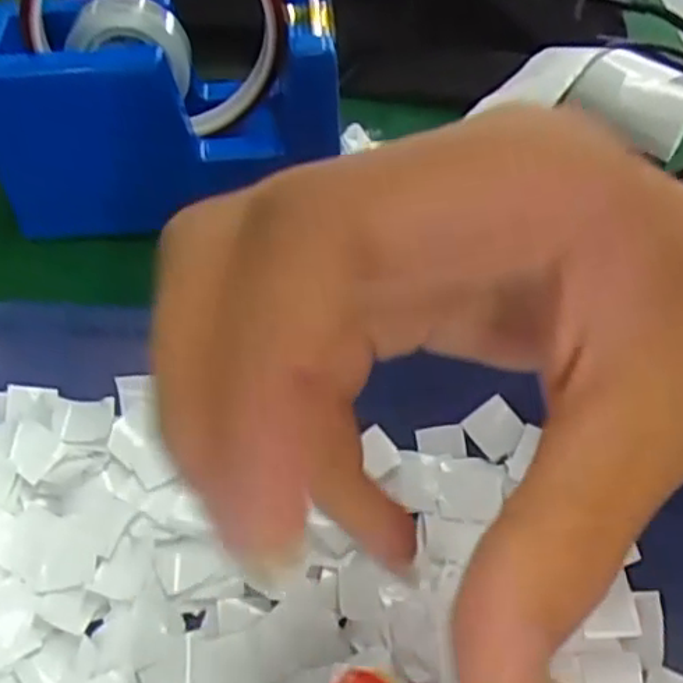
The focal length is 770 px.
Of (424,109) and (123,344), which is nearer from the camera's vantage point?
(123,344)

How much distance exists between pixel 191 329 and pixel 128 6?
19.7 cm

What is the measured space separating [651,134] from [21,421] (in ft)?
0.960

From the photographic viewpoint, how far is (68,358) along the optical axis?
0.243 m

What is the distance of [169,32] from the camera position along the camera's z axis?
0.895ft

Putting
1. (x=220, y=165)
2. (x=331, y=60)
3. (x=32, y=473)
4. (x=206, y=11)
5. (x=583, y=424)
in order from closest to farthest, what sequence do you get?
(x=583, y=424) → (x=32, y=473) → (x=331, y=60) → (x=220, y=165) → (x=206, y=11)

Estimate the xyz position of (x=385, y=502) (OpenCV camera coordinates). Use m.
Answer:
(0.009, 0.033, 0.160)

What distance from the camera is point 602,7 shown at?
0.407 m

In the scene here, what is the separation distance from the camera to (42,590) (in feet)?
0.691

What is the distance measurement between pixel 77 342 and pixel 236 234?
13.9cm

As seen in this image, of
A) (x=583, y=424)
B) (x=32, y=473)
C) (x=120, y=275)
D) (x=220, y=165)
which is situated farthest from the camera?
(x=120, y=275)

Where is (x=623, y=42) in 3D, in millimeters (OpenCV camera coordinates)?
(143, -152, 398)

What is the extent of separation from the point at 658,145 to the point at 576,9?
8.2cm

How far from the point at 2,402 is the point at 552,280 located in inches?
7.19

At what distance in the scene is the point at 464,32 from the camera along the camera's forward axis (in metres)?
0.375

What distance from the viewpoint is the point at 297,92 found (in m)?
0.280

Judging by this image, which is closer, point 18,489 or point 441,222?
point 441,222

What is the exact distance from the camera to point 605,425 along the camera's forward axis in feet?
0.408

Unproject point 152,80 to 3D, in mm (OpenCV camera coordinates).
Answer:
(-65, -90, 263)

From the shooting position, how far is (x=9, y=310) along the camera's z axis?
24.1 centimetres

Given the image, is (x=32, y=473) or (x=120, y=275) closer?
(x=32, y=473)

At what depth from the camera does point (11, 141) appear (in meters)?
0.277

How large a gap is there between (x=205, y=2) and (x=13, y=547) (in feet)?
0.867
